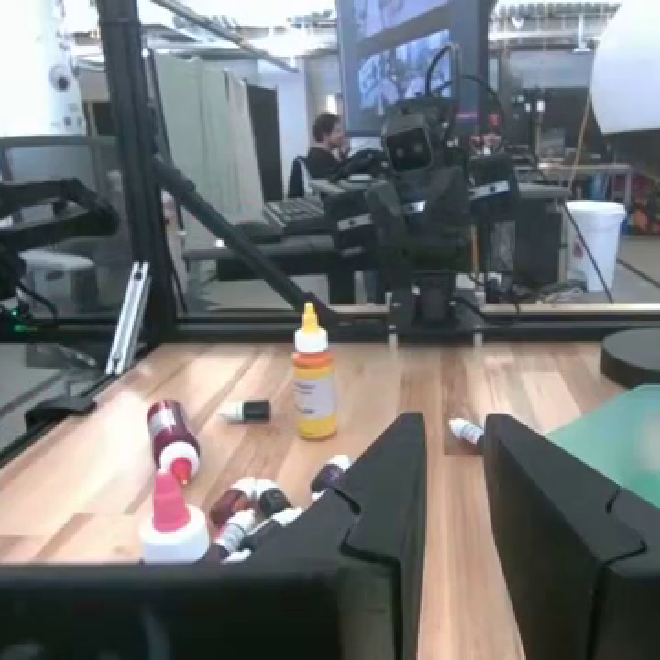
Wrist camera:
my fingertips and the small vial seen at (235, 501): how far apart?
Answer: 0.336 metres.
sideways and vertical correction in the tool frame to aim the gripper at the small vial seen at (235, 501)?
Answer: Left by 0.122 metres / down by 0.195 metres.
